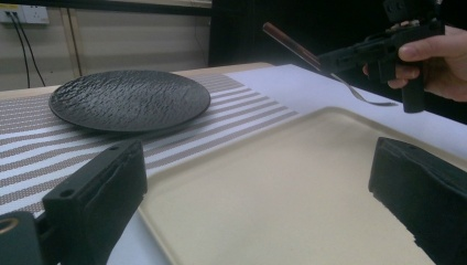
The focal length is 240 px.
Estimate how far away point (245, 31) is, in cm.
132.7
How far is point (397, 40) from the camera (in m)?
0.26
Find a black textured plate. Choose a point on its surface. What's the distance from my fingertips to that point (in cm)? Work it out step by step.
Where the fingertips would meet: at (253, 148), depth ≈ 11.4 cm
Black textured plate: at (130, 101), depth ≈ 35.5 cm
Ahead = object depth - fingertip depth = 35.5 - 11.4 = 24.1 cm
Right of the fingertips ≈ -16.3 cm
Down from the fingertips ≈ -5.5 cm
Distance = √(ahead² + right² + down²) = √(24.1² + (-16.3)² + (-5.5)²) = 29.6 cm
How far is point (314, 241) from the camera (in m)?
0.20
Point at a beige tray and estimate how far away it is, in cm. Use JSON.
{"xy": [268, 202], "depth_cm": 22.6}
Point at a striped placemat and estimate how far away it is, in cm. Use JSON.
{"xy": [47, 147], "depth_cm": 25.3}
